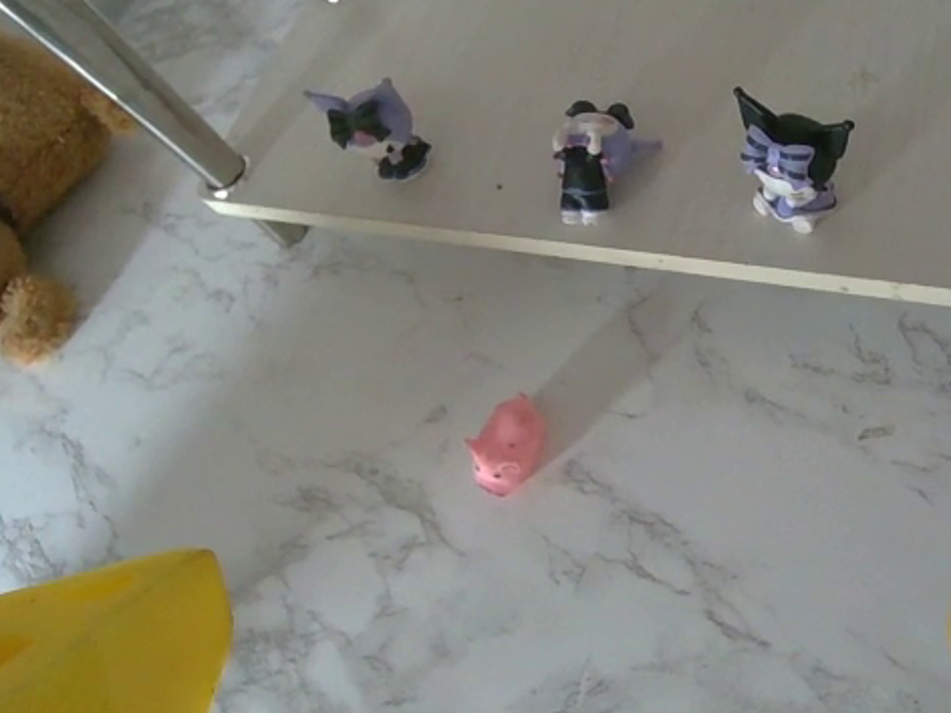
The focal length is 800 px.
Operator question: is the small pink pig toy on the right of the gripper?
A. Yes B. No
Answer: B
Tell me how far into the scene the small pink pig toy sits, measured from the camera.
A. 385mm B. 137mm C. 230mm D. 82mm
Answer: A
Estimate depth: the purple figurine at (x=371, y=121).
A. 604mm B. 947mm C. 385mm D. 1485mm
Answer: C
